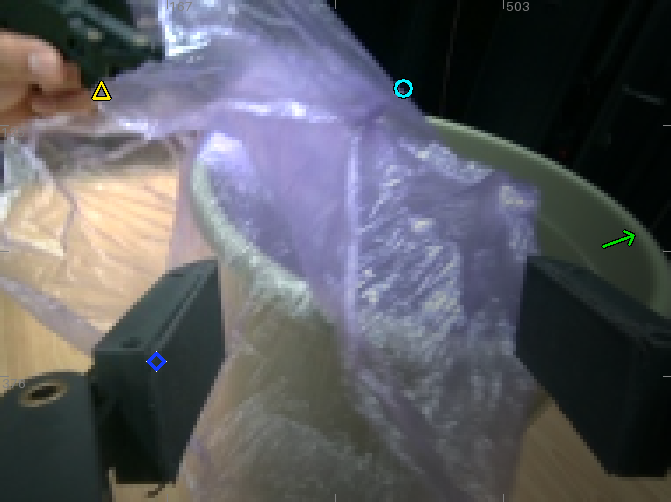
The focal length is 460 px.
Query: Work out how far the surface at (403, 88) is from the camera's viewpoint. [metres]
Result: Somewhere near 1.48 metres.
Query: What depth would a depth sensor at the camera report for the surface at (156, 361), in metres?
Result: About 0.07 metres.
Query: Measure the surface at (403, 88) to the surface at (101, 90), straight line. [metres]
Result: About 1.35 metres.
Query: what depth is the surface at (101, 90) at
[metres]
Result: 0.25 metres.
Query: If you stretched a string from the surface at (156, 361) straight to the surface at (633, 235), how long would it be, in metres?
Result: roughly 0.23 metres
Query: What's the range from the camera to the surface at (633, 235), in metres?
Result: That's 0.22 metres.
